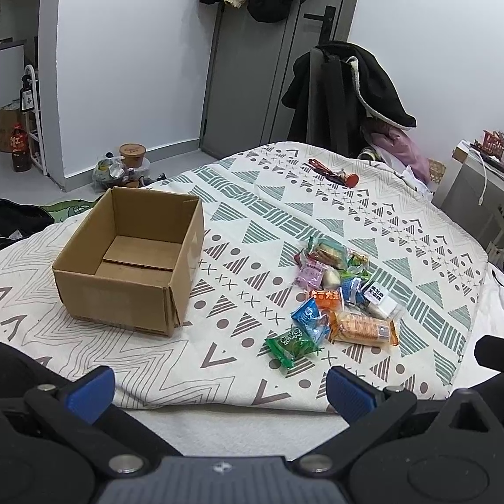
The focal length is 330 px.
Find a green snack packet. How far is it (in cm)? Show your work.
Pixel: (291, 345)
Endpoints: (274, 356), (307, 335)
Size in pixels = sqrt((307 - 274)**2 + (356 - 335)**2) = 39 px
Actual size ~ 4.8 cm
Distance = focal length * actual size / size in pixels = 330 * 4.8 / 39 = 40.6 cm
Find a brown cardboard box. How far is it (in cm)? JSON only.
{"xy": [126, 269], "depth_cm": 49.0}
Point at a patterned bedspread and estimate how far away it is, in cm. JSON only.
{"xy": [264, 204], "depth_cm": 67.4}
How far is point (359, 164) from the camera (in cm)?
84.3
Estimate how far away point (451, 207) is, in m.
1.04
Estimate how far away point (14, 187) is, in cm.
140.2
